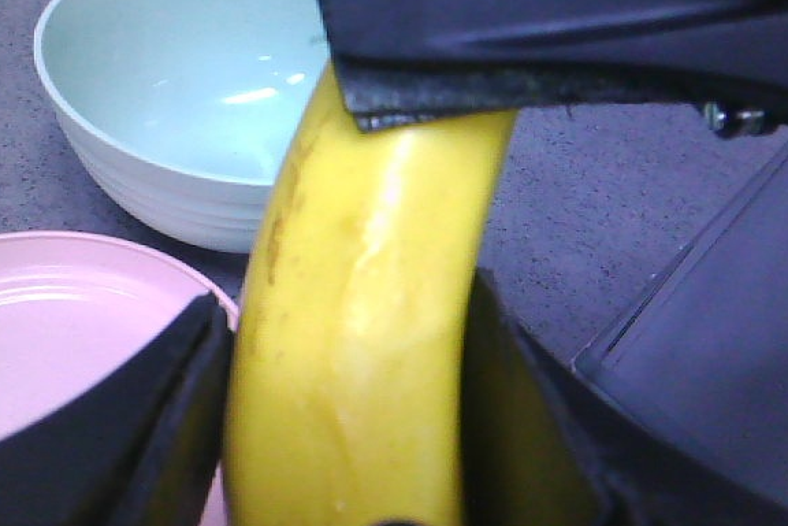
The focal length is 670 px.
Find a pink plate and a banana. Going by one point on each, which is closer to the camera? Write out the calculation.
Pink plate: pixel (30, 314), depth ≈ 30.3 cm
Banana: pixel (339, 437), depth ≈ 9.7 cm
Compare the depths: 9.7 < 30.3
Closer: banana
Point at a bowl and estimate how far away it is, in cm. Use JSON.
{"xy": [179, 58], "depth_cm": 40.9}
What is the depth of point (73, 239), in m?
0.313
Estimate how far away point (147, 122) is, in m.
0.388
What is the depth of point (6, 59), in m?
0.442
